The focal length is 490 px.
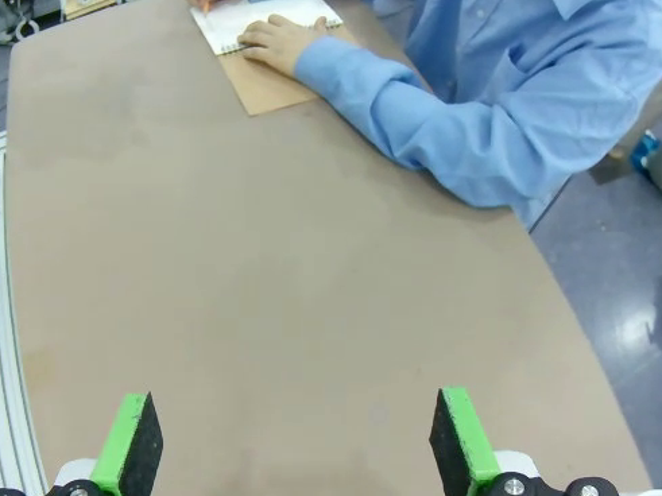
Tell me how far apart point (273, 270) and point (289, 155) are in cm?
15.6

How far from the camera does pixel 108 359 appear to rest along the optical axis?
0.45 m

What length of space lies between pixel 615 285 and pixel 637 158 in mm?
671

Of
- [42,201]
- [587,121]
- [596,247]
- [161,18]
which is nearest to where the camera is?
[587,121]

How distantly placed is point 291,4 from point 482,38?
12.43 inches

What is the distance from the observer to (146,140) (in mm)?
585

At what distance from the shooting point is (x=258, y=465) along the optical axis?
419 millimetres

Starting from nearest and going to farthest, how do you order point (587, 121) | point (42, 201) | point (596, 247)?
1. point (587, 121)
2. point (42, 201)
3. point (596, 247)

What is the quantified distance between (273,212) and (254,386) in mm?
197

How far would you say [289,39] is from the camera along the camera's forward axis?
2.088 ft

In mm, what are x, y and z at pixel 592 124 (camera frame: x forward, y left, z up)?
(487, -295, 140)

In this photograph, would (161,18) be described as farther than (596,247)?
No

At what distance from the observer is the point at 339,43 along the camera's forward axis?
61.9cm

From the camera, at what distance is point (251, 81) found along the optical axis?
64.5 cm

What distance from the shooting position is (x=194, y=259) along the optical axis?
512 millimetres

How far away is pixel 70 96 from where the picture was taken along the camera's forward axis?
616mm

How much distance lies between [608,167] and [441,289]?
69.97 inches

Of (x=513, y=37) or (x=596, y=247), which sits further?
(x=596, y=247)

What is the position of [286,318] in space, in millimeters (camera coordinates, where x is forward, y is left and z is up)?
(491, 45, -72)

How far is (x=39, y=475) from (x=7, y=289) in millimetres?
279

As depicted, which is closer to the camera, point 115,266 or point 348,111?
point 115,266

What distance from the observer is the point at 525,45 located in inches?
22.72

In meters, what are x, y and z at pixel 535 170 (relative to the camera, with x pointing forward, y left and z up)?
(0.514, -0.230, 0.088)
